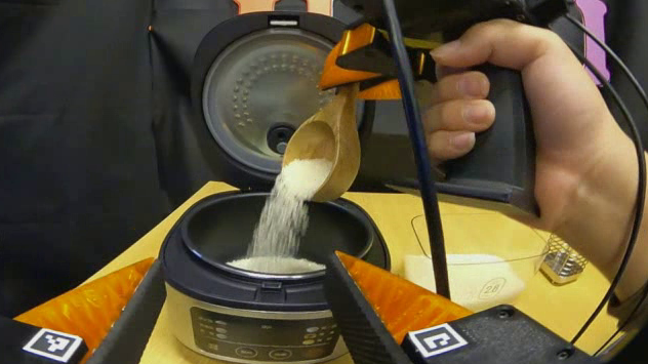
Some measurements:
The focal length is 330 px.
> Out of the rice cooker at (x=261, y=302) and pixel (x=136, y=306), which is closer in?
pixel (x=136, y=306)
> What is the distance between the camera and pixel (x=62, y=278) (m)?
0.718 m
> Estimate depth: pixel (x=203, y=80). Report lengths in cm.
32.2 cm
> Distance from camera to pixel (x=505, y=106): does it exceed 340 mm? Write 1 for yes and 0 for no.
0
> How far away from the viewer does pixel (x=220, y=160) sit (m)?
0.379 m
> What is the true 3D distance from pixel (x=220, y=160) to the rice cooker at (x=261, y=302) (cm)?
22.7 cm
